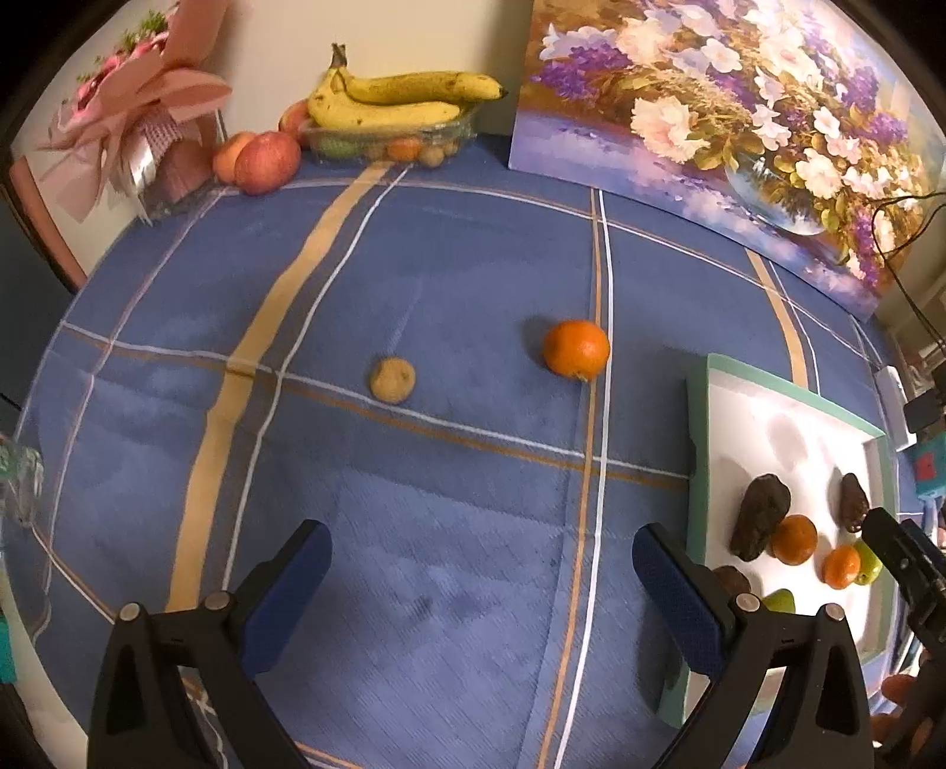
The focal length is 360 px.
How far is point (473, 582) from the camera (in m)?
0.17
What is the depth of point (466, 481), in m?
0.19
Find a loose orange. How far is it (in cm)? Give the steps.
Location: (576, 349)
Edge pixels: (543, 342), (609, 355)
Size in pixels = √((609 - 543)² + (355 - 342)²) = 67 px
Real size ≈ 3.9 cm
Distance from the camera = focal length · real size / size in pixels = 360 · 3.9 / 67 = 21.0 cm
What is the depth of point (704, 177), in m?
0.27
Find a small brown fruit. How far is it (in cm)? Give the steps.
Location: (391, 380)
Edge pixels: (386, 403), (398, 357)
Size in pixels = √((398 - 386)² + (403 - 357)²) = 48 px
Real size ≈ 2.6 cm
Distance from the camera = focal length · real size / size in pixels = 360 · 2.6 / 48 = 19.5 cm
